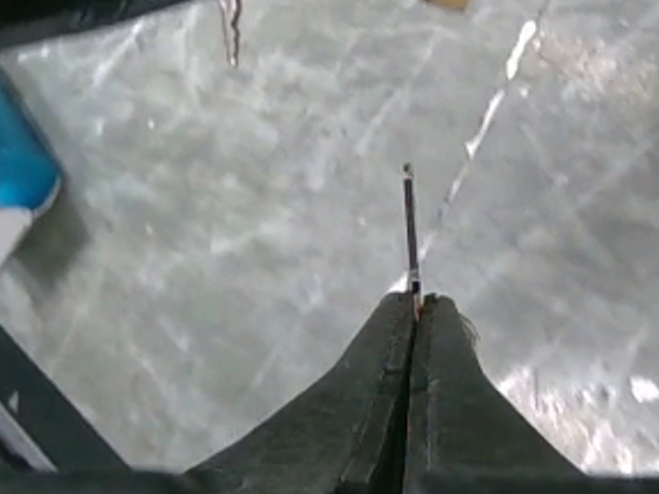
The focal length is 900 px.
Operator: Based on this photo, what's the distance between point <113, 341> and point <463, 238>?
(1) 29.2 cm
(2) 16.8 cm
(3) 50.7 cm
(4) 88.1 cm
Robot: (2)
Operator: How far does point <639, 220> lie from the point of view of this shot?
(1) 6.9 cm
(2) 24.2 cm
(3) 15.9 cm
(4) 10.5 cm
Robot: (2)
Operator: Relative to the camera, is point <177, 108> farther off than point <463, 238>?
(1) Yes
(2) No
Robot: (1)
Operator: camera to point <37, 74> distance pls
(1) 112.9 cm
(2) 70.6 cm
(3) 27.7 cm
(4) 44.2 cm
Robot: (4)
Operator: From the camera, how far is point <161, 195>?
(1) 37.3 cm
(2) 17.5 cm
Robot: (1)
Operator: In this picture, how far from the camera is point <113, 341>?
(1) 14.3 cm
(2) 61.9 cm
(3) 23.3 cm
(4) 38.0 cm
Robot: (4)
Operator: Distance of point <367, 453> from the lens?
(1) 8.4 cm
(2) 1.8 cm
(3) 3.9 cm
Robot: (1)
